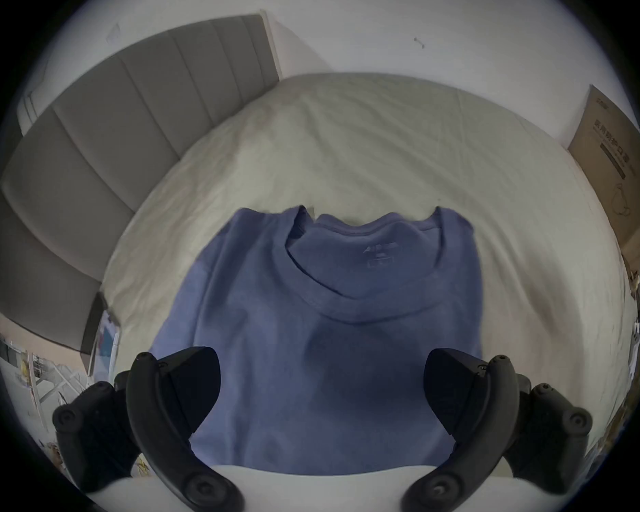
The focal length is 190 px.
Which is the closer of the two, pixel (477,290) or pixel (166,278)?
pixel (477,290)

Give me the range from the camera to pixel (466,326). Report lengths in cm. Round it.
about 12 centimetres

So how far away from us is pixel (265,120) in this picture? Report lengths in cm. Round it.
about 33 centimetres

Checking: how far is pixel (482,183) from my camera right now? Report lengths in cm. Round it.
about 19 centimetres

